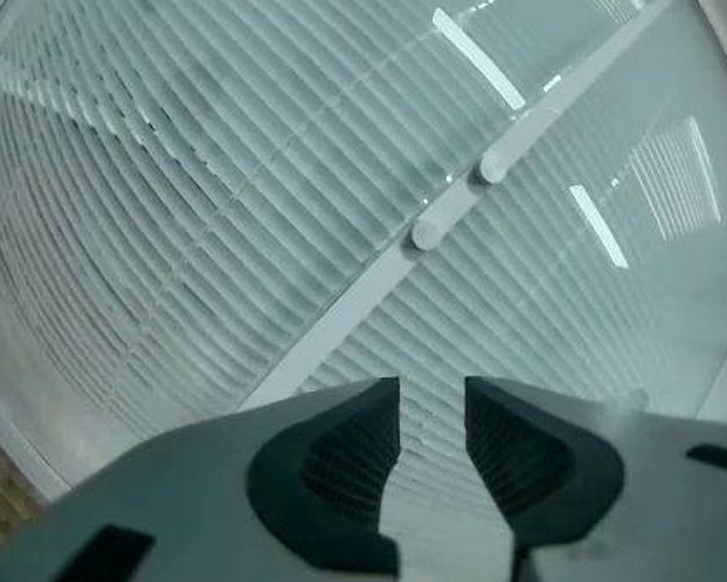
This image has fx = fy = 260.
**Question:** How long would a straight line from the spot at (x=437, y=96) to the spot at (x=495, y=163) be, in inches? A rough figure will do. Digits only.
**Answer:** 5

**Question:** At what distance from the camera does the knobs @ (x=456, y=201) appear, in inches? A rough figure will do. Digits only. Answer none if you can't see it.
**Answer:** 10

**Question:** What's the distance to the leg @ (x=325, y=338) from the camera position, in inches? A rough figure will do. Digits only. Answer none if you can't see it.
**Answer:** none

